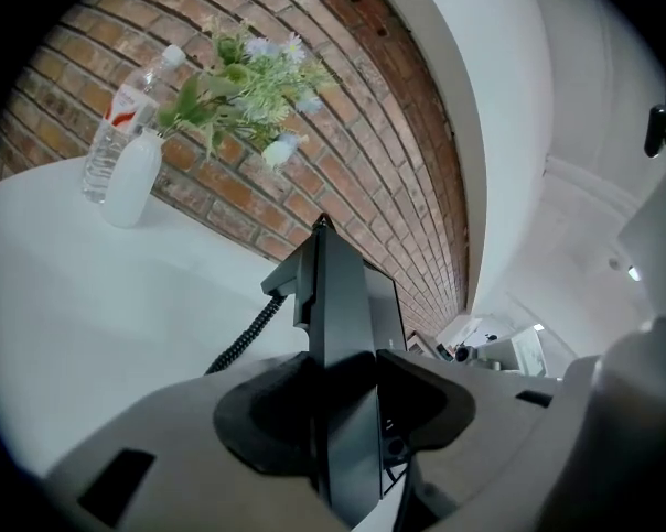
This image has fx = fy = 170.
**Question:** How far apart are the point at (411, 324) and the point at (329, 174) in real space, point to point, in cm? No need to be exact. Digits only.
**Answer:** 130

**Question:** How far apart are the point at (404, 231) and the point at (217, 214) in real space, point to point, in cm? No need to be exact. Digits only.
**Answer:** 59

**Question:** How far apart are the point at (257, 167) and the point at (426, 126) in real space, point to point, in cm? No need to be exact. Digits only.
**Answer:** 50

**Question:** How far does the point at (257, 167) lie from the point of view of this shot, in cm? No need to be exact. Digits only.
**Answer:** 30

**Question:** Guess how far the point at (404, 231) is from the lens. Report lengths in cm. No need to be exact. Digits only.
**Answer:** 59

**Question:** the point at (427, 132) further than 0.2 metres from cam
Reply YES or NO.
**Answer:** YES

